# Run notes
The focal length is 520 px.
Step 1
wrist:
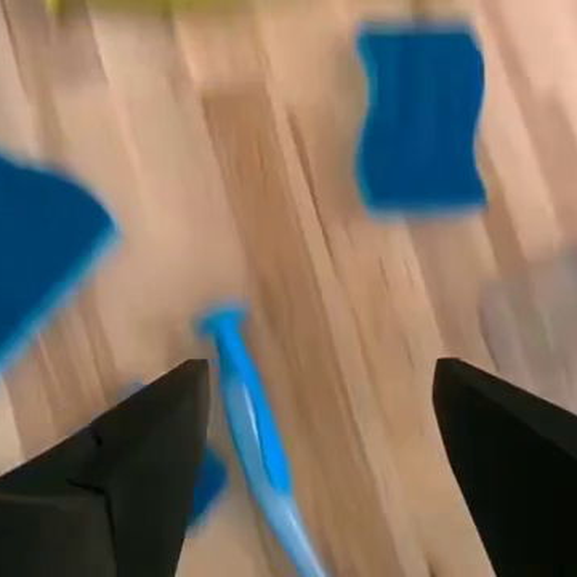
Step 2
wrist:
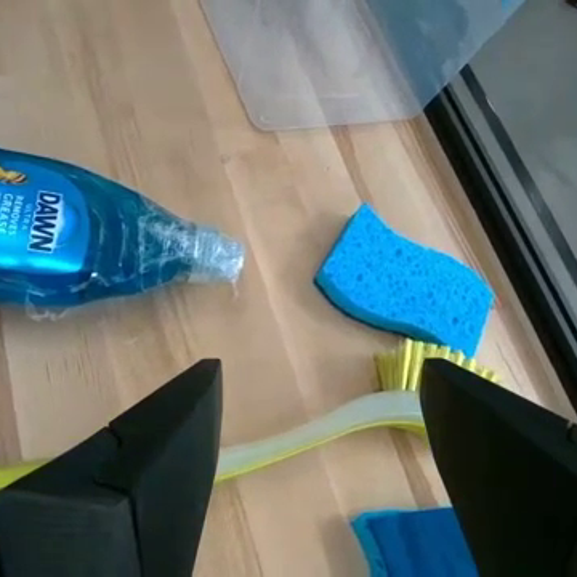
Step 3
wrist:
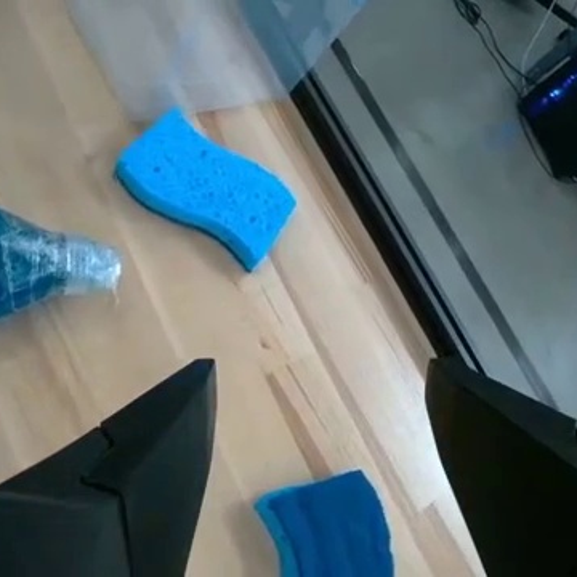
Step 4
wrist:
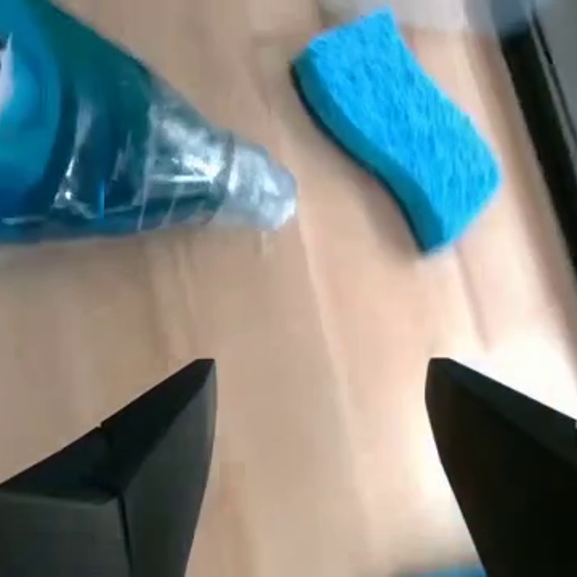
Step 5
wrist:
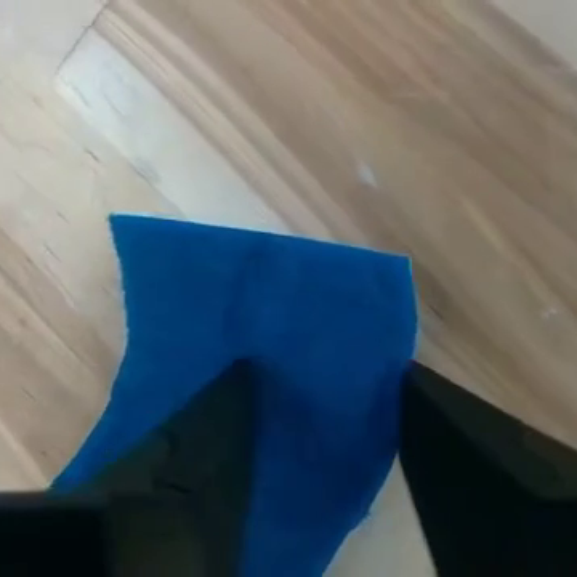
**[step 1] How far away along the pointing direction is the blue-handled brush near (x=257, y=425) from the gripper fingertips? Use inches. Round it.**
5 inches

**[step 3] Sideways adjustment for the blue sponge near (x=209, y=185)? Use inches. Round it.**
left 2 inches

